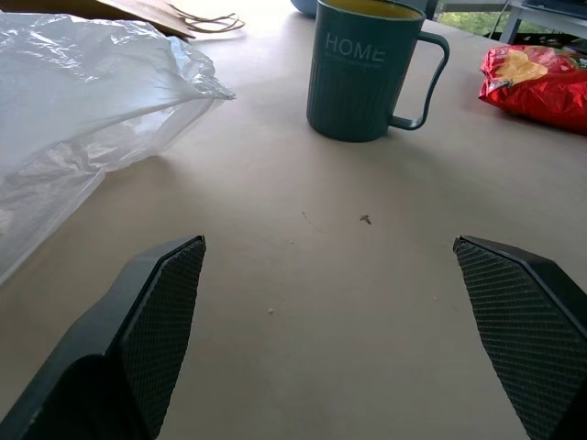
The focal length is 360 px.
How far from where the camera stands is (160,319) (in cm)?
7.0

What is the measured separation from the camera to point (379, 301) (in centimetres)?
15.8

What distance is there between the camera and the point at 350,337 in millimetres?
143

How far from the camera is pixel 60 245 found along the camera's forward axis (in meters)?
0.154

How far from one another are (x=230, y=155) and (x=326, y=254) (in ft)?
0.327

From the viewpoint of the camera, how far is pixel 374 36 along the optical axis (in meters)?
0.219

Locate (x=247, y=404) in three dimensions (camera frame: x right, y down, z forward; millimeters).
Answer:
(-15, 59, 117)

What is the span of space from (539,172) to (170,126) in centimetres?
25.6

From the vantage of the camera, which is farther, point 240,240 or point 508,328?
point 240,240

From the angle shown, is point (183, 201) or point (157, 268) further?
point (183, 201)

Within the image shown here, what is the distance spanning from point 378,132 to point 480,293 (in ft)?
0.644

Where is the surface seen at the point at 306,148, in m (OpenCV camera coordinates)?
(0.010, -0.052, 0.254)

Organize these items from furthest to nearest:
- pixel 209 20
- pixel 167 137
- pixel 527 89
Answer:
pixel 209 20
pixel 527 89
pixel 167 137

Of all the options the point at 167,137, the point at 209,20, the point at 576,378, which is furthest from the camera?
the point at 209,20

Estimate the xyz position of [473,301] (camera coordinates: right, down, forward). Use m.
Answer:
(0.048, 0.021, 0.095)

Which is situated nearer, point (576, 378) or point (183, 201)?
point (576, 378)

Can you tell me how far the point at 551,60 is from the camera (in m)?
0.338

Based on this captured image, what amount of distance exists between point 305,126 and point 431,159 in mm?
95

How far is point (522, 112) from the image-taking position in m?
0.334

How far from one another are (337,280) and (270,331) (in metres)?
0.041

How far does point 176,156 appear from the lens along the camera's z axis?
22.3 centimetres

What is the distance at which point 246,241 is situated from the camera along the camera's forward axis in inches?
7.04

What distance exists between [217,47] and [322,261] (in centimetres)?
32.0
